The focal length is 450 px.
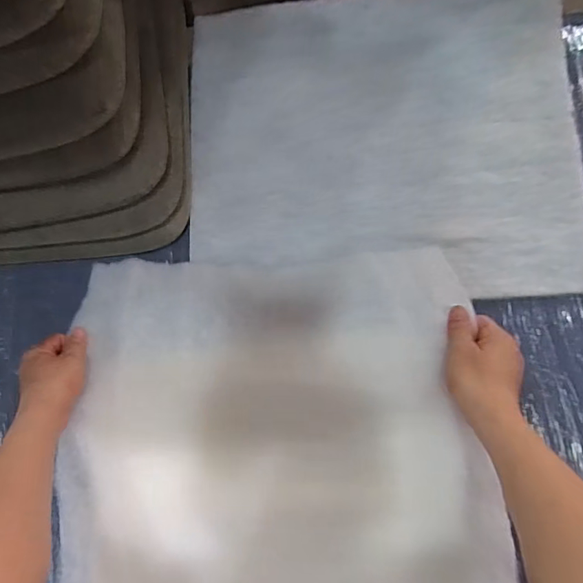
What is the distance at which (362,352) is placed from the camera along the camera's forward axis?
542 millimetres

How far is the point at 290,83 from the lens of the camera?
2.418 ft

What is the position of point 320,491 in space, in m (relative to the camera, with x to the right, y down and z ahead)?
(0.033, 0.236, 0.508)

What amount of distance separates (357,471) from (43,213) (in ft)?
1.542

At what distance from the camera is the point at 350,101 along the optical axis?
73.4cm

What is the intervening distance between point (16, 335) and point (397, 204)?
582 mm

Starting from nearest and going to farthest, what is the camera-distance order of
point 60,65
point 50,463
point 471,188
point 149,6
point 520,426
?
point 60,65
point 50,463
point 520,426
point 149,6
point 471,188

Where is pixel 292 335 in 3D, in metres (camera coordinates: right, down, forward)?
(-0.002, 0.058, 0.564)

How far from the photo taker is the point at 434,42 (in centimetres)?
78.0

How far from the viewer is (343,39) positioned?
29.95 inches

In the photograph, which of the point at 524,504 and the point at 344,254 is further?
the point at 344,254

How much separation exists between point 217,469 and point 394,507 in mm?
207

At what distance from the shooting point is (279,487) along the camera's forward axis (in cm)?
51.2

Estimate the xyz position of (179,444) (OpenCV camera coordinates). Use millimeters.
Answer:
(-136, 185, 506)

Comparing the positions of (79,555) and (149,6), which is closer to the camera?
(79,555)

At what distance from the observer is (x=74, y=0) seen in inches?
13.73

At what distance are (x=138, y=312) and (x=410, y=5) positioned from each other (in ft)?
2.070

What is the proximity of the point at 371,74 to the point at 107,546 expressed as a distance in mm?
751

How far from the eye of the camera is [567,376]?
2.157ft

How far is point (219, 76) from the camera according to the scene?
729 millimetres

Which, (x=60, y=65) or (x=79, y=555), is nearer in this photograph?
(x=60, y=65)

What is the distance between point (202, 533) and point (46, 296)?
0.411 m

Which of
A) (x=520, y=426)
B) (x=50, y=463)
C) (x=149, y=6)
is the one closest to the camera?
(x=50, y=463)
